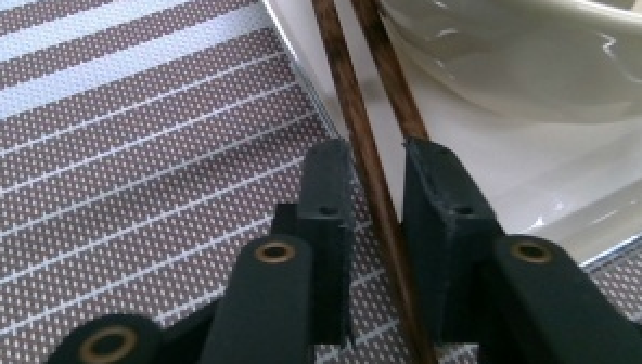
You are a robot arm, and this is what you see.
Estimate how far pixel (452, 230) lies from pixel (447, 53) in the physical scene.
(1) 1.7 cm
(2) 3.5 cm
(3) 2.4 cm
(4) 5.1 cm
(4)
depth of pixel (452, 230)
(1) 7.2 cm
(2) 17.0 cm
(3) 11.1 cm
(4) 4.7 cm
(1)
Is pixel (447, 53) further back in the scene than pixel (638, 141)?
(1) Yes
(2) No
(2)
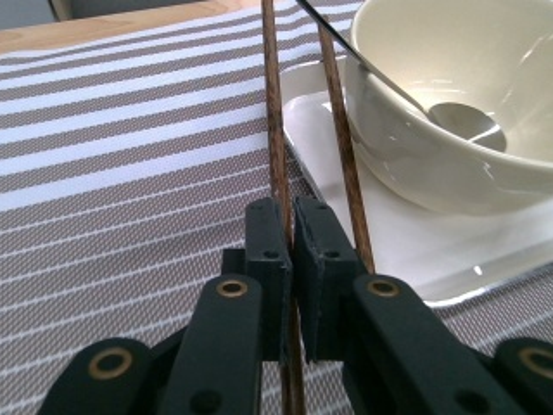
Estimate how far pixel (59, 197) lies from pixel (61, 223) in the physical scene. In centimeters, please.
1.6 cm
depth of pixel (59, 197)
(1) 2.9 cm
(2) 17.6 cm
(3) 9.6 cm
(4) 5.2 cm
(2)
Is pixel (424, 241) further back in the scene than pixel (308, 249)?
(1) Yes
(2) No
(1)
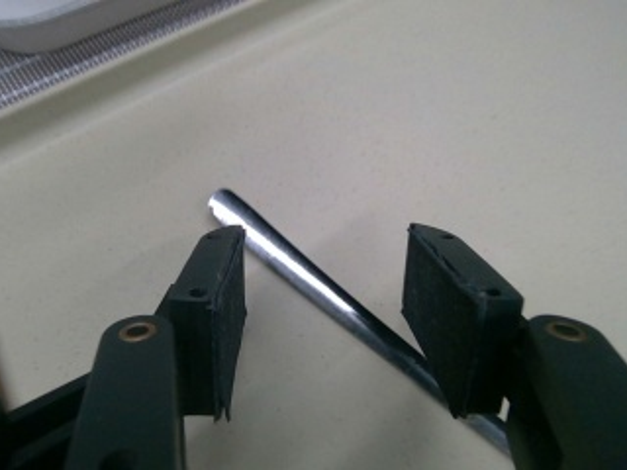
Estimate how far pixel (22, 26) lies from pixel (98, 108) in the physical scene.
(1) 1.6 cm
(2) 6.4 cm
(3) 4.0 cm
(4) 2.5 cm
(3)
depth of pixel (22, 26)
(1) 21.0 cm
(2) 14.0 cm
(2)
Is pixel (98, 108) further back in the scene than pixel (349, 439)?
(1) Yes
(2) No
(1)
